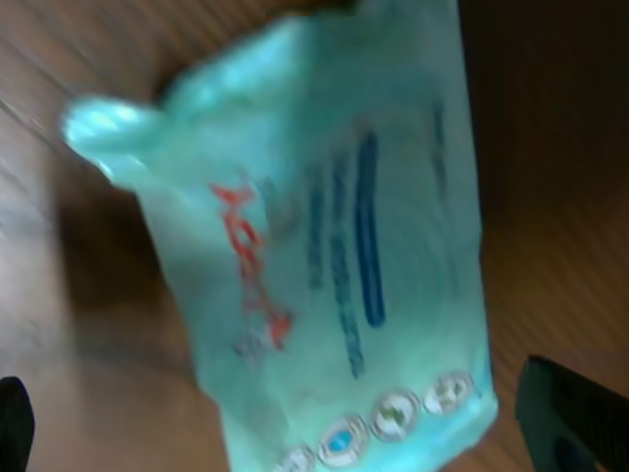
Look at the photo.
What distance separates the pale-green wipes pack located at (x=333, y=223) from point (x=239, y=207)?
2.0cm

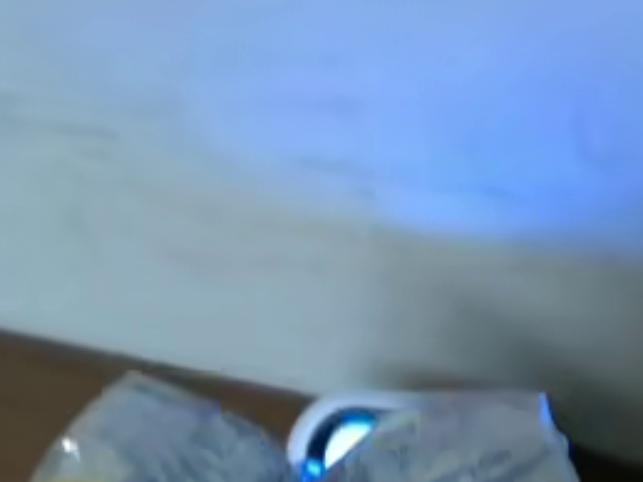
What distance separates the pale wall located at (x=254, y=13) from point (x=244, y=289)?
12.3cm

